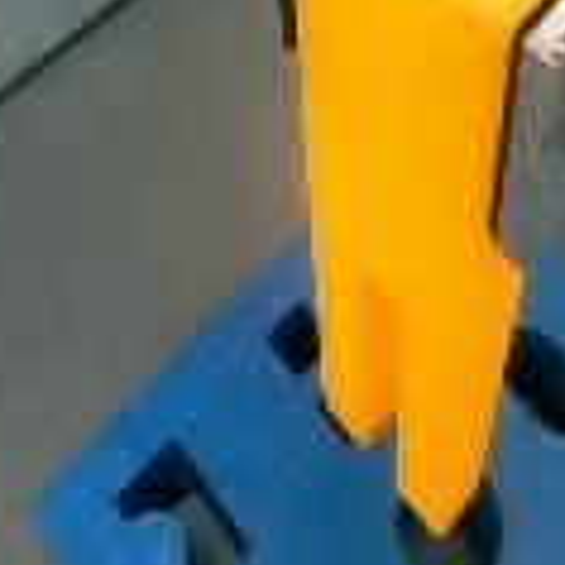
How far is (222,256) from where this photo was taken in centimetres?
41.2

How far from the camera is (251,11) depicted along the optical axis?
1.593ft

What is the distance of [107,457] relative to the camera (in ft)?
1.05

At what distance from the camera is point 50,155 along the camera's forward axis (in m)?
0.45

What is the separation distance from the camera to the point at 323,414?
12.84 inches

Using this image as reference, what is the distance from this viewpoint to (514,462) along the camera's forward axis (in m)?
0.30

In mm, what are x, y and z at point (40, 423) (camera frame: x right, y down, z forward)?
(-116, 51, 381)

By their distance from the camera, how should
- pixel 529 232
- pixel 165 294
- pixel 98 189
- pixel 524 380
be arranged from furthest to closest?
pixel 98 189
pixel 165 294
pixel 524 380
pixel 529 232

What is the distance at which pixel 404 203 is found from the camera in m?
0.15

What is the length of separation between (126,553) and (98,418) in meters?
0.09

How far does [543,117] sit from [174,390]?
24.6 cm

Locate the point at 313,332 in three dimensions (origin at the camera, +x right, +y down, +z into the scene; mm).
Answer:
(16, 18, 364)

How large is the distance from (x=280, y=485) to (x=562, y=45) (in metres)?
0.23

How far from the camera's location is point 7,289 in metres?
0.41

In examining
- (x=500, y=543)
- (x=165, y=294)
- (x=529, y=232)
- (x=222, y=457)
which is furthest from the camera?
(x=165, y=294)

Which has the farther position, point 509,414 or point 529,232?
point 509,414

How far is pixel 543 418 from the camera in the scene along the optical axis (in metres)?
0.36

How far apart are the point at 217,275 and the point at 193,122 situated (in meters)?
0.08

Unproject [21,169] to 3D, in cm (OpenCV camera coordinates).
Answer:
(-14.7, -4.8, 44.4)

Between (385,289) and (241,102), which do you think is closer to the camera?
(385,289)

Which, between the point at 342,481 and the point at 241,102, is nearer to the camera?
the point at 342,481

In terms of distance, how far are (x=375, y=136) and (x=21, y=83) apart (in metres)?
0.38
